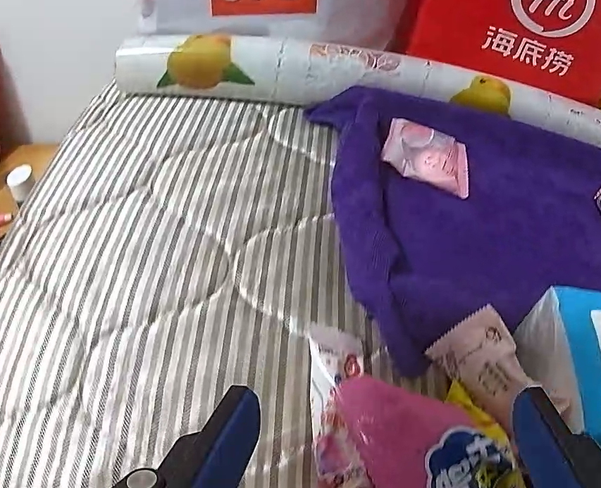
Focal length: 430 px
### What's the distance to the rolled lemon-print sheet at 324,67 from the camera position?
~13.2 in

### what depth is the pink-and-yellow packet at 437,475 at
~5.3 in

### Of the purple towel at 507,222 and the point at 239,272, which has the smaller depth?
the point at 239,272

